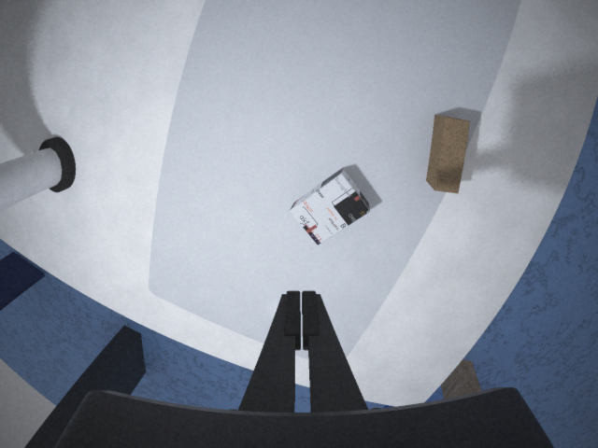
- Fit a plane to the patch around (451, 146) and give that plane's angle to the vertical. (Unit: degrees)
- 90°
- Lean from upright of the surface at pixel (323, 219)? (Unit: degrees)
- 90°
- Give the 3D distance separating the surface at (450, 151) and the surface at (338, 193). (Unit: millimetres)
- 121 millimetres
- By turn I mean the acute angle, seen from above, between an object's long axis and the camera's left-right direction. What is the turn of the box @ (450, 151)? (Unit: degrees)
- 88°
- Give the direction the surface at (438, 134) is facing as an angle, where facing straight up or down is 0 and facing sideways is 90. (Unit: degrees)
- 89°
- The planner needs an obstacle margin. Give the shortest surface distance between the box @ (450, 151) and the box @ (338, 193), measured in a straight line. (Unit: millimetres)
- 70 millimetres
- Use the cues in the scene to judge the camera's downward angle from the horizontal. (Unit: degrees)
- 65°
